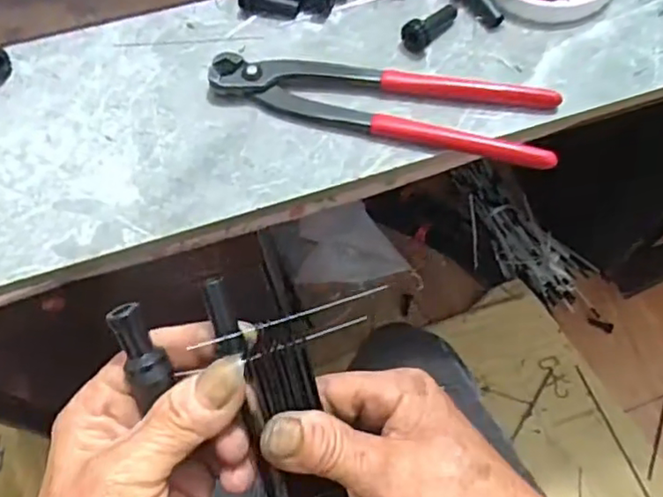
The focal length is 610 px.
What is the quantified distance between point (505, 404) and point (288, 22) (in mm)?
841

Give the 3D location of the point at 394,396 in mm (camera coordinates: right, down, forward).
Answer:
(26, 62, 258)

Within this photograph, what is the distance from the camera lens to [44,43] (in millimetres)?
395

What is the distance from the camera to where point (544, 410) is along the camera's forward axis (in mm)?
1033

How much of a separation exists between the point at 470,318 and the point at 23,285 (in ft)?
2.95

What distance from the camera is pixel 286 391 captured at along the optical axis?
25.2cm

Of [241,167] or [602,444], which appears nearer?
[241,167]

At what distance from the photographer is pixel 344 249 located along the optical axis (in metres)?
1.12

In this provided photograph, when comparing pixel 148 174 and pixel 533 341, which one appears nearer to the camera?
pixel 148 174

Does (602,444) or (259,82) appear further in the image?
(602,444)

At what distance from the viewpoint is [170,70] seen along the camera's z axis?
0.38 metres

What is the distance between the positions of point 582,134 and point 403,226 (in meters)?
0.36

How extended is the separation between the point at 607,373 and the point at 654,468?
0.16m

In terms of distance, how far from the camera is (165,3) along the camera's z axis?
1.319 feet

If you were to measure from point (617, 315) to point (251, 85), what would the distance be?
0.96 metres

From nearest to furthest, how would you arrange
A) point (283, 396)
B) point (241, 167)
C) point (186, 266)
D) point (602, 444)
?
1. point (283, 396)
2. point (241, 167)
3. point (186, 266)
4. point (602, 444)

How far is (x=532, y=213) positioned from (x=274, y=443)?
987 millimetres

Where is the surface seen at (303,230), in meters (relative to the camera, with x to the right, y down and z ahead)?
(-0.049, -0.032, 1.093)

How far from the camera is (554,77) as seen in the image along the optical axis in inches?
14.44

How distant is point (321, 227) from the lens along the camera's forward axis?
1100 millimetres

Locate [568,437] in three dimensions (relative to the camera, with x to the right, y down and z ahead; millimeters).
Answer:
(392, 313, 1019)

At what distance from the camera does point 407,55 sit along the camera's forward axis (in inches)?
14.93

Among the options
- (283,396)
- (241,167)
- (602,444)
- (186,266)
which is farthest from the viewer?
(602,444)
